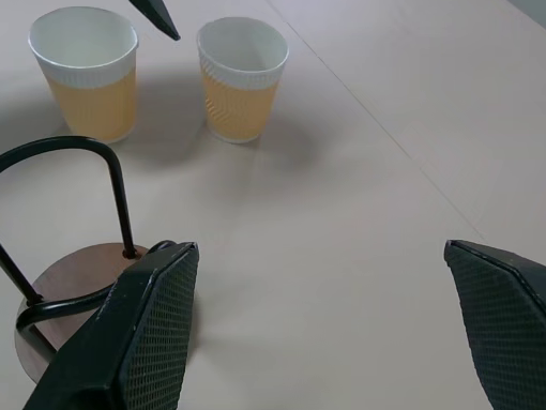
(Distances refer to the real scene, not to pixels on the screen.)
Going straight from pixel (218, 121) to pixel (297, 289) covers 16.0 centimetres.
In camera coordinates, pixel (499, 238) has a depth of 37.3 centimetres.
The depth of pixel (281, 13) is 52.0 centimetres.
